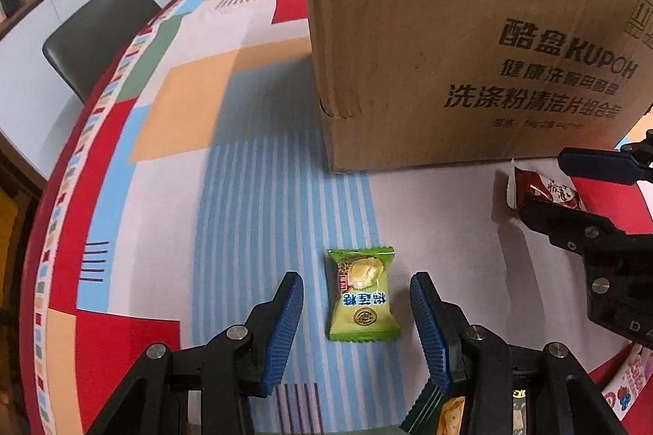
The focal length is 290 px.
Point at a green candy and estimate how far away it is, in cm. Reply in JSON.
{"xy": [362, 294], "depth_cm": 11.3}
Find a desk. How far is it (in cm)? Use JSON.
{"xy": [184, 151], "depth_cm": 16.5}
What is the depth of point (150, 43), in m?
0.247
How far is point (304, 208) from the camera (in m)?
0.145
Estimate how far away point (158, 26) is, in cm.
27.0
